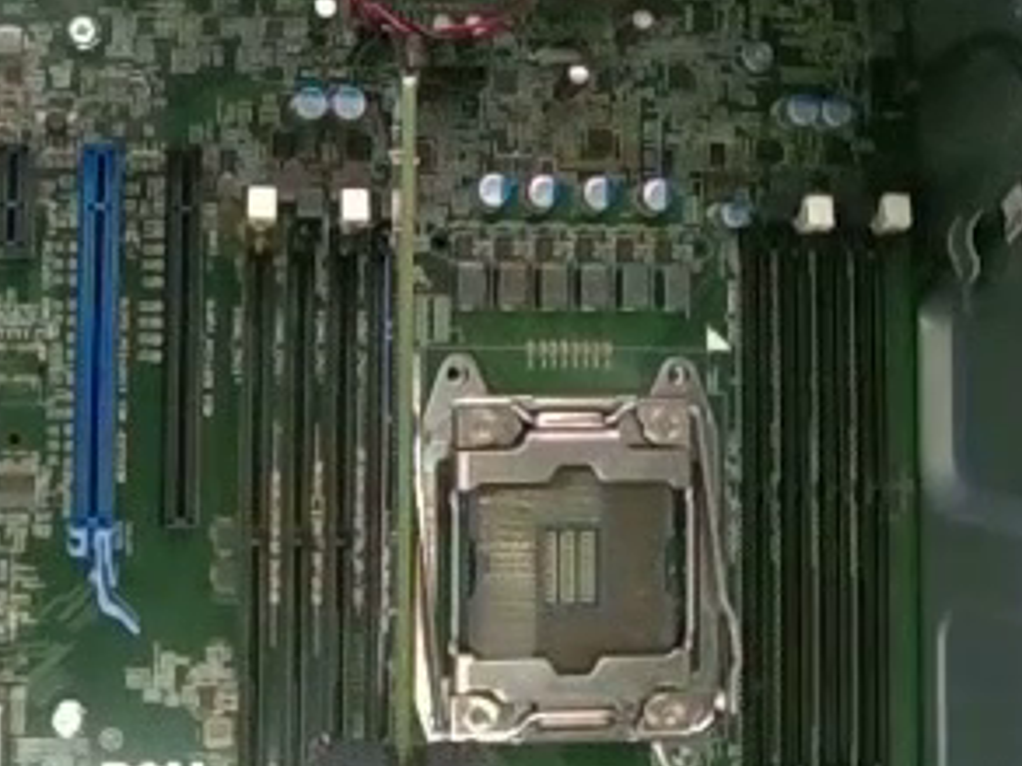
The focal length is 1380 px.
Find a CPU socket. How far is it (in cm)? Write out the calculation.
Location: (572, 554)
Endpoints: (577, 396), (577, 739)
Size in pixels = 739 - 396 = 343 px
Real size ≈ 8.3 cm
Depth = focal length × real size / size in pixels = 1380 × 8.3 / 343 = 33.4 cm
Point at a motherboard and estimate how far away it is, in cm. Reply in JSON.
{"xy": [162, 393], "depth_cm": 33.4}
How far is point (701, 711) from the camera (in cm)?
33.8
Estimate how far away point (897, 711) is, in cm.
34.4
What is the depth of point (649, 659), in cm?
33.7
